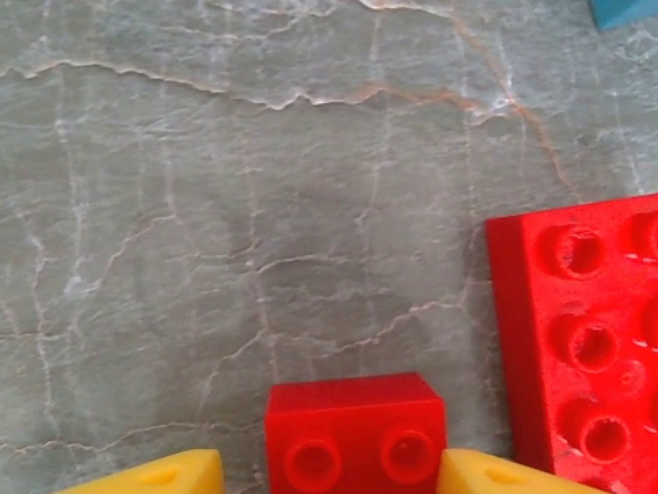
Measured point to point, the small red two-by-two brick at (356,456) and the grey table at (166,196) are 0.062 meters apart.
The 3D distance between the red two-by-four brick at (607,352) and the spot at pixel (605,114) comes to 0.051 meters.
In this image, the depth of the red two-by-four brick at (607,352) is roughly 0.093 meters.
The estimated depth of the small red two-by-two brick at (356,456) from the camera is 0.089 meters.
